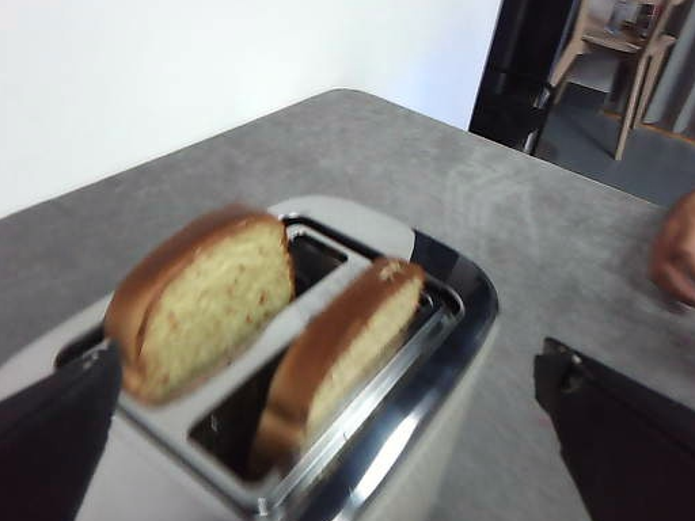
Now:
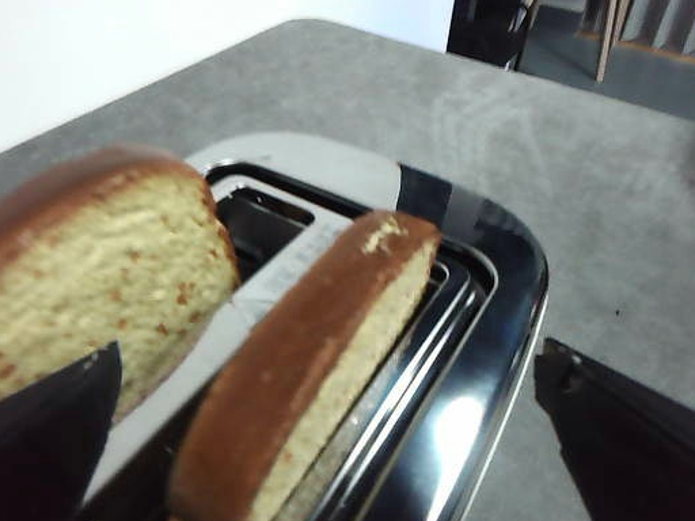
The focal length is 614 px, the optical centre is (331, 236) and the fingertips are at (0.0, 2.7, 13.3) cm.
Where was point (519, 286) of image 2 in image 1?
[476, 315]
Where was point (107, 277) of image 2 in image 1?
[227, 280]
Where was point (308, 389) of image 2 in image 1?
[345, 341]
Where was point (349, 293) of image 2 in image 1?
[369, 299]
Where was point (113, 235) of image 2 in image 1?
[234, 255]
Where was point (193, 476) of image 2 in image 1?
[285, 382]
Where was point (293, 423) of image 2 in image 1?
[337, 358]
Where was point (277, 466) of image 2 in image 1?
[326, 379]
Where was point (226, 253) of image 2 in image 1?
[289, 275]
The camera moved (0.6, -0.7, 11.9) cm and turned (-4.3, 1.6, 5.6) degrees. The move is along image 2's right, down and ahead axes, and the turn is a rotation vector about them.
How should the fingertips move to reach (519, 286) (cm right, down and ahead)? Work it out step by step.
Match in image 1: (476, 315)
Lens distortion: small
With the camera's turn undone = (476, 315) rotated by (4.3, -1.6, -5.6) degrees = (462, 255)
Shift in x = 462 - 519 = -57 px
Pixels from centre = 462 - 331 = 131 px
Depth = (focal length * move right - pixels from centre * move ahead) / shift = (614 * 0.6 - 131 * 11.9) / (-57) = (368.4 - 1558.9) / (-57) = -1190.5 / (-57) = 20.9 cm
Right of the camera = (x - centre x) * depth / focal length = (519 - 331) * 20.9 / 614 = 6.4 cm
Down from the camera = (y - centre y) * depth / focal length = (286 - 236) * 20.9 / 614 = 1.7 cm
From the fingertips = (right, down, depth) - fingertips = (6.4, 1.7, 20.9) - (0.0, 2.7, 13.3) = (6.4, -1.0, 7.6) cm
Between the fingers? no
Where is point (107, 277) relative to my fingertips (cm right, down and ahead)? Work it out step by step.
Match in image 1: (227, 280)
Lens distortion: small
With the camera's turn undone = (227, 280) rotated by (4.3, -1.6, -5.6) degrees = (212, 245)
Shift in x = 212 - 107 = 105 px
Pixels from centre = 212 - 331 = -119 px
Depth = (focal length * move right - pixels from centre * move ahead) / shift = (614 * 0.6 - (-119) * 11.9) / 105 = (368.4 - (-1416.1)) / 105 = 1784.5 / 105 = 17.0 cm
Right of the camera = (x - centre x) * depth / focal length = (107 - 331) * 17.0 / 614 = -6.2 cm
Down from the camera = (y - centre y) * depth / focal length = (277 - 236) * 17.0 / 614 = 1.1 cm
From the fingertips = (right, down, depth) - fingertips = (-6.2, 1.1, 17.0) - (0.0, 2.7, 13.3) = (-6.2, -1.6, 3.7) cm
Between the fingers? no
